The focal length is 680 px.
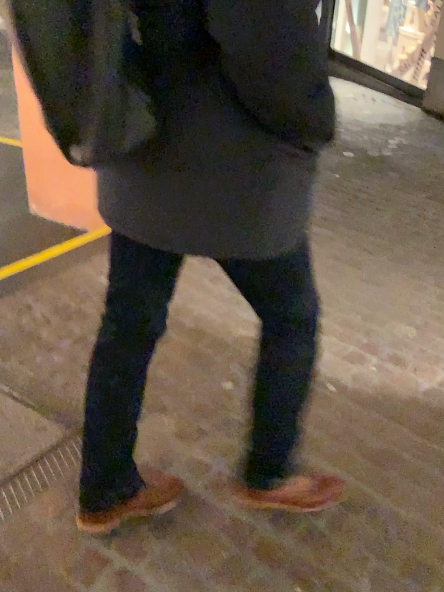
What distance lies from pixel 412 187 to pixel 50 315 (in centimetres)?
274

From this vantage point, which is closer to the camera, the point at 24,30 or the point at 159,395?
the point at 24,30

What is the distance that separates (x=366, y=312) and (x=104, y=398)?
61.1 inches

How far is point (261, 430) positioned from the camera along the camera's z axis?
1651 millimetres

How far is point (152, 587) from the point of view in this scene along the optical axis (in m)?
1.50

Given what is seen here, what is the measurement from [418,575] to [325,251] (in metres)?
1.94

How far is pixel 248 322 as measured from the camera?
2305mm

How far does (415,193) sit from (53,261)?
242 cm

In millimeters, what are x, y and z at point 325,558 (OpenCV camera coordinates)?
(249, 634, 1627)

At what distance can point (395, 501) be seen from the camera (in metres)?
1.83

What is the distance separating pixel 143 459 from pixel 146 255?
73cm

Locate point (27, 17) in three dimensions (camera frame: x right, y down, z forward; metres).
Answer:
(-0.28, -0.40, 0.98)

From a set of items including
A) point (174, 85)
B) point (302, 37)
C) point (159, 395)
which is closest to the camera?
point (302, 37)

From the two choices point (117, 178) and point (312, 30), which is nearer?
point (312, 30)

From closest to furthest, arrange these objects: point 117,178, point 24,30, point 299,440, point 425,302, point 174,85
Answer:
point 24,30
point 174,85
point 117,178
point 299,440
point 425,302

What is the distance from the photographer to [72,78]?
1016mm

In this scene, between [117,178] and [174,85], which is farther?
[117,178]

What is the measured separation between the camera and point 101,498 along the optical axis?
62.7 inches

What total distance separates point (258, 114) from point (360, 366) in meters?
1.54

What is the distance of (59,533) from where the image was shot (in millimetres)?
1625

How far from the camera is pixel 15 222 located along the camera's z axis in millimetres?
3611

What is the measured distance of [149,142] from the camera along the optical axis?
1113 millimetres

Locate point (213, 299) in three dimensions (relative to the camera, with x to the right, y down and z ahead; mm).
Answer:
(-32, 14, 2545)
